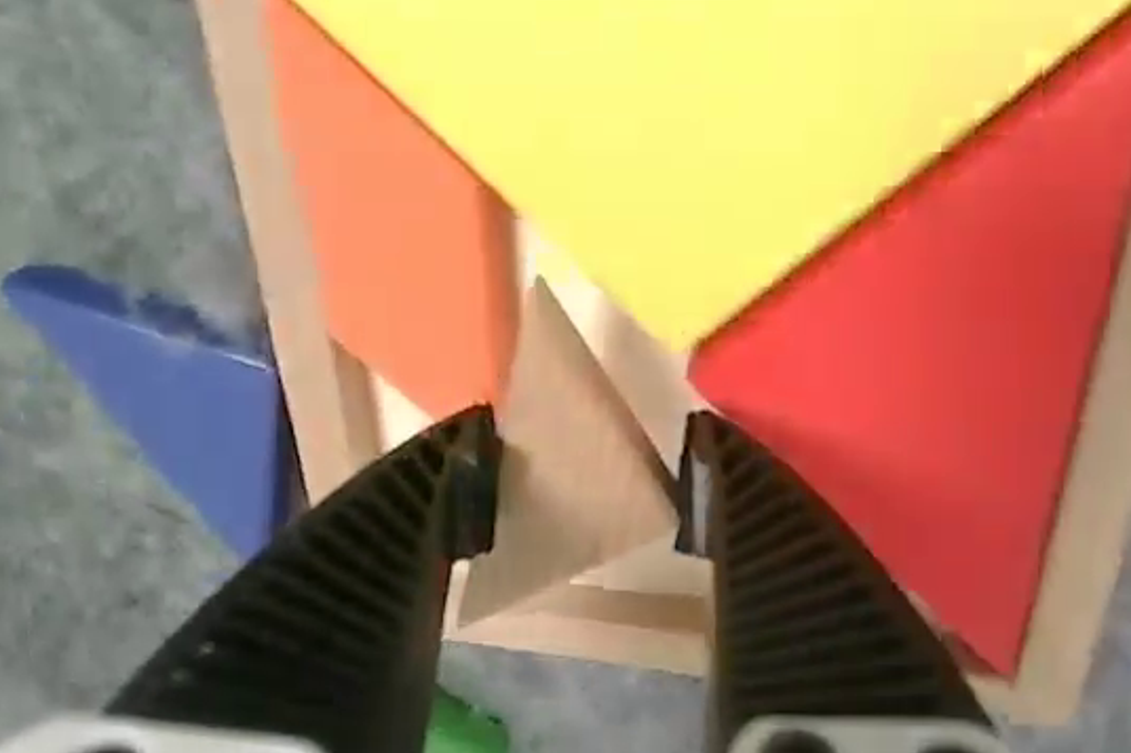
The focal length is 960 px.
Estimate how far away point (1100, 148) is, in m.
0.111
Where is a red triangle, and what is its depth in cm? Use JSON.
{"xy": [952, 372], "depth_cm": 12.9}
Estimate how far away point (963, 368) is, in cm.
12.9
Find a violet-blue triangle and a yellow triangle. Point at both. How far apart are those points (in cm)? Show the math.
Violet-blue triangle: at (150, 384), depth ≈ 16.2 cm
Yellow triangle: at (718, 119), depth ≈ 11.8 cm
Gap in the image plane ≈ 9.6 cm
Depth gap = 16.2 - 11.8 = 4.4 cm
Straight-line distance = √(gap in the image plane² + depth gap²) = √(9.6² + 4.4²) = 10.6 cm
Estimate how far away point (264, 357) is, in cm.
15.7
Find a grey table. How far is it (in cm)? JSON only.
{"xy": [22, 34], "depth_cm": 13.9}
